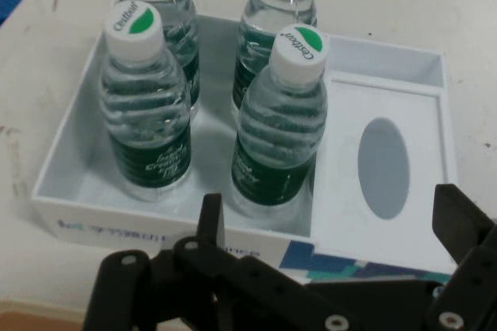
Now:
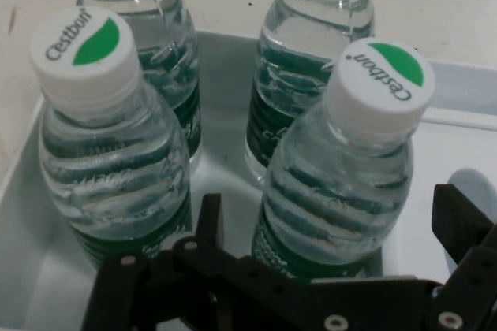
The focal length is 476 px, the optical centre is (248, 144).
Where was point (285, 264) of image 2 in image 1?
[251, 170]
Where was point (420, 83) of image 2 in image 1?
[319, 50]
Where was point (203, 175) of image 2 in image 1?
[200, 121]
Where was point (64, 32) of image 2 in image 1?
[123, 15]
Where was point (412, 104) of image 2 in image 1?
[314, 61]
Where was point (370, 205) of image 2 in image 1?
[301, 127]
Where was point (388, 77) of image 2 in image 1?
[302, 46]
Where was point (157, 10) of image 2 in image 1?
[172, 0]
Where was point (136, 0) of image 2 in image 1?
out of view
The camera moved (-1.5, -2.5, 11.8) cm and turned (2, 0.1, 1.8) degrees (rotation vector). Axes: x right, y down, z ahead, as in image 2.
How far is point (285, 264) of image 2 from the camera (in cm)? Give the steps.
Match in image 1: (251, 170)
Lens distortion: small
Corrected for the turn = (251, 170) rotated by (-2, -0.1, -1.8) degrees = (251, 187)
Parallax in y = 187 - 264 = -77 px
Pixels from centre = 187 - 144 = 43 px
Depth = (focal length * move down - pixels from centre * move ahead) / parallax = (476 * (-2.5) - 43 * 11.8) / (-77) = (-1190 - 507.4) / (-77) = -1697.4 / (-77) = 22.0 cm
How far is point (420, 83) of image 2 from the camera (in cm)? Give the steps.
Match in image 1: (319, 50)
Lens distortion: small
Corrected for the turn = (319, 50) rotated by (-2, -0.1, -1.8) degrees = (315, 65)
Parallax in x = 315 - 420 = -105 px
Pixels from centre = 315 - 248 = 67 px
Depth = (focal length * move right - pixels from centre * move ahead) / parallax = (476 * (-1.5) - 67 * 11.8) / (-105) = (-714 - 790.6) / (-105) = -1504.6 / (-105) = 14.3 cm
